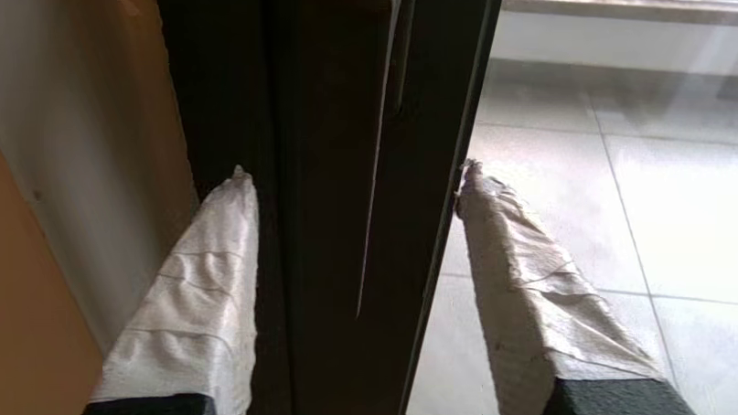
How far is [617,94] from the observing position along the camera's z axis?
1.88m

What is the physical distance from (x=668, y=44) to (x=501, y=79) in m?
0.48

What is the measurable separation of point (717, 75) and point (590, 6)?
1.482 ft

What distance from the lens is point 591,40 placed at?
188.3cm

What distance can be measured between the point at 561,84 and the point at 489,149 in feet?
1.24

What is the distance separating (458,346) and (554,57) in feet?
3.48

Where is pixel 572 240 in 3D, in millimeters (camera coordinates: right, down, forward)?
(495, 84, 1507)

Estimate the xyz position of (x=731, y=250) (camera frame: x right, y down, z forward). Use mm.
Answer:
(864, 107, 1502)

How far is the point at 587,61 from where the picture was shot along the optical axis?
6.339ft

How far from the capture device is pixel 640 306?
1.40 meters

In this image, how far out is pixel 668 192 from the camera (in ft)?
5.36

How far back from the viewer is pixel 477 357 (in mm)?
1308

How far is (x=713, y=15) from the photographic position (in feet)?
5.84

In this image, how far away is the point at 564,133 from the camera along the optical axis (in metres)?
1.77

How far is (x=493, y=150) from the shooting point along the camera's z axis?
1.72m

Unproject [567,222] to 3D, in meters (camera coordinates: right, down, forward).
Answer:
(0.494, 0.040, 1.548)
